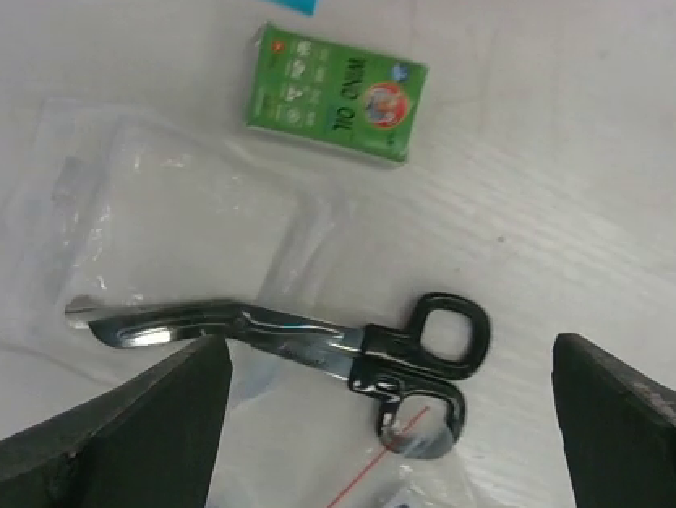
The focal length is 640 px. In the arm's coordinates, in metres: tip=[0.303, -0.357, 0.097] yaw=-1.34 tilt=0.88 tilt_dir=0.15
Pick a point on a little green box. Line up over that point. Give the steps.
Little green box: at (336, 114)
Spot straight below the gripper: (369, 317)
Offset right in the picture: about -0.011 m
Offset up in the picture: about 0.069 m
Picture right, in the arm's axes = (cos(yaw), sin(yaw)) = (cos(-1.34), sin(-1.34)) = (0.229, -0.973)
Picture up, in the arm's axes = (-sin(yaw), cos(yaw)) = (0.973, 0.229)
Move = offset right * picture right + offset up * picture up = -0.011 * (0.229, -0.973) + 0.069 * (0.973, 0.229) = (0.065, 0.027) m
Goal = tip + move = (0.303, -0.357) + (0.065, 0.027) = (0.368, -0.330) m
Distance to move = sqrt(0.065^2 + 0.027^2) = 0.070 m
Lined up to begin with (within 0.02 m)? 0.070 >= 0.02, so no
